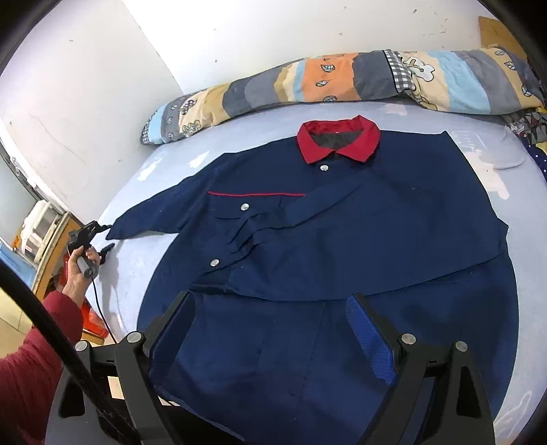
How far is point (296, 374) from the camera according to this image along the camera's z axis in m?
0.176

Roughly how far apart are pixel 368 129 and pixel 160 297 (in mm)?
485

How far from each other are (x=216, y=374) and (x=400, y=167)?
1.308 ft

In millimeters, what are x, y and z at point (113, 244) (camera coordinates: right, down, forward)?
(-509, 33, 534)

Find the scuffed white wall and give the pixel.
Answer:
(273, 30)

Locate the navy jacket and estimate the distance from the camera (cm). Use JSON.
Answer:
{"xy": [342, 223], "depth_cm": 27.1}

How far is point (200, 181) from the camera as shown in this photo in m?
0.440

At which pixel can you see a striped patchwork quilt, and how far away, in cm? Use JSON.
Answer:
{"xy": [342, 79], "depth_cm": 44.3}

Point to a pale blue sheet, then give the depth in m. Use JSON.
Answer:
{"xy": [143, 259], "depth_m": 0.410}

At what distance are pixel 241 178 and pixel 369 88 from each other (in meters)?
0.418

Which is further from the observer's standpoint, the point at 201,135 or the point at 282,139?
the point at 201,135

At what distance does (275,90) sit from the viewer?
0.558 metres

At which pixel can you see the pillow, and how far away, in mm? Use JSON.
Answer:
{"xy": [307, 81], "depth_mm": 498}

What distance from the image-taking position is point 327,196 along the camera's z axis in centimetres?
30.4

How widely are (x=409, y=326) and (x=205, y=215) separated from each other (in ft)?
1.211

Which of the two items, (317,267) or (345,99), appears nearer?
(317,267)

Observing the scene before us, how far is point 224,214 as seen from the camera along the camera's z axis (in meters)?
0.367

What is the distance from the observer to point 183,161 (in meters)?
0.665

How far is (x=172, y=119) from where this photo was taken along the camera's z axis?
0.802 m

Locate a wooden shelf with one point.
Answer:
[55,239]

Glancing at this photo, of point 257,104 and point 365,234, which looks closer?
point 365,234

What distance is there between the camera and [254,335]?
22.0cm

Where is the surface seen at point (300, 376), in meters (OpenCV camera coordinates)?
(0.028, 0.141, 0.174)
